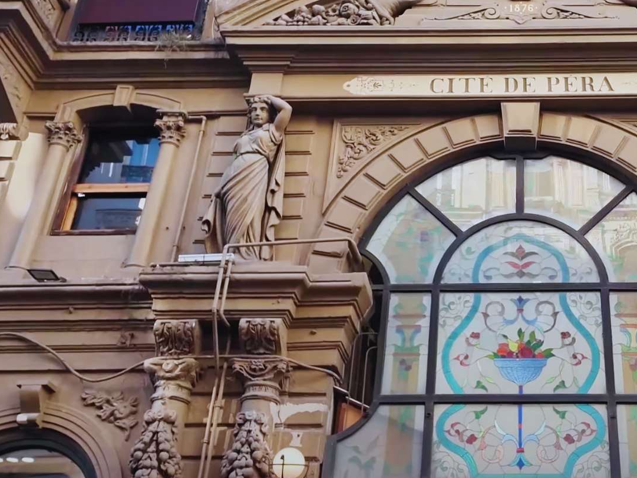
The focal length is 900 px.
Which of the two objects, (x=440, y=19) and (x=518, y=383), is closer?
(x=518, y=383)

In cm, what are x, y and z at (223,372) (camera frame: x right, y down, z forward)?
(-107, 156, 1113)

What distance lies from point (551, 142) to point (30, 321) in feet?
23.6

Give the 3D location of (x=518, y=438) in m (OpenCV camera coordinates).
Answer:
(2.36, 2.35, 10.60)

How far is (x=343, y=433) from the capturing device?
36.1 feet

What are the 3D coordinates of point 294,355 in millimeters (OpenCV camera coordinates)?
(-255, 1387, 11217)

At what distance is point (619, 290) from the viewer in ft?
36.7

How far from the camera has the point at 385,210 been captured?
12496mm

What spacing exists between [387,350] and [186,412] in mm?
2471

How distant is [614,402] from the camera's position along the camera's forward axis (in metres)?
10.5

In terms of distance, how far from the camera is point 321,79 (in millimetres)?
13186

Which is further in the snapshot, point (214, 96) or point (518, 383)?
point (214, 96)

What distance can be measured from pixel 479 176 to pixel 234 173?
3.34 m

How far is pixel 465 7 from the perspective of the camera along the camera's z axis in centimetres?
1332

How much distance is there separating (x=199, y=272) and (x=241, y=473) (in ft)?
7.84

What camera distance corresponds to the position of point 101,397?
38.8 ft

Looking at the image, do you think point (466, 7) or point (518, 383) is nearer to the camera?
point (518, 383)

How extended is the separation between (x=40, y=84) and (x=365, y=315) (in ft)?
21.2

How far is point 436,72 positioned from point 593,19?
2467mm

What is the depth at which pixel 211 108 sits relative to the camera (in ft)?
45.0

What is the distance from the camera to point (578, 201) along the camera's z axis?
12.0 m
